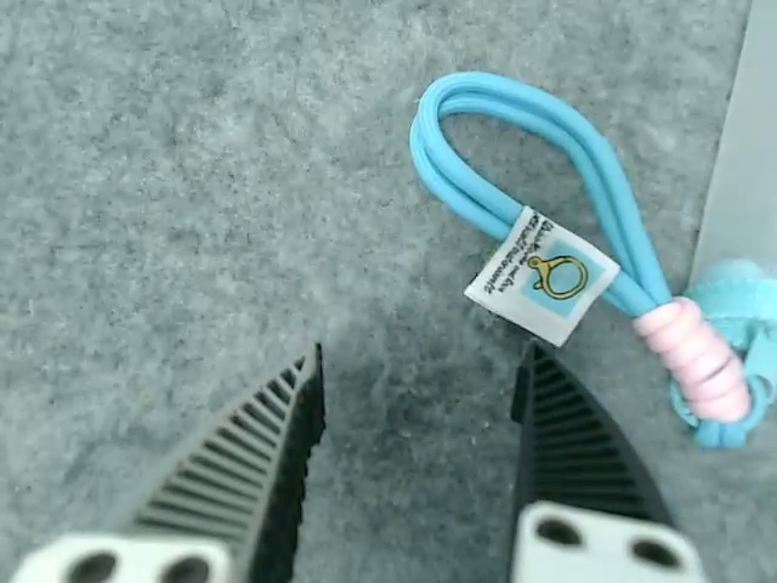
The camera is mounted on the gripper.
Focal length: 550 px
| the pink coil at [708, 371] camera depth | 134 millimeters. |
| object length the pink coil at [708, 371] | 35 millimeters. |
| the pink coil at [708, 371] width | 15 millimeters. |
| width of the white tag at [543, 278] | 27 millimeters. |
